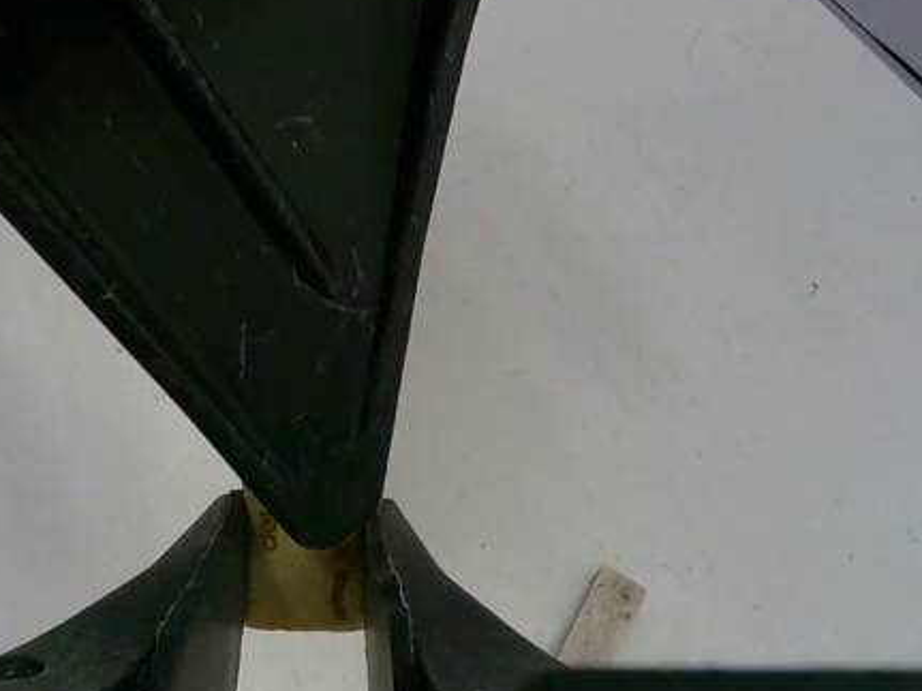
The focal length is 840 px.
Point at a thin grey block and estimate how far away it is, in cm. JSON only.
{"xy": [597, 610], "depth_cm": 33.7}
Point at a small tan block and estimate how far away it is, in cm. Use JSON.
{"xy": [298, 587], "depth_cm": 13.9}
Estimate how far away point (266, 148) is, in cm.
9.5
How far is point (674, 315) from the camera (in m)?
0.424
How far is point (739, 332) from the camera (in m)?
0.423
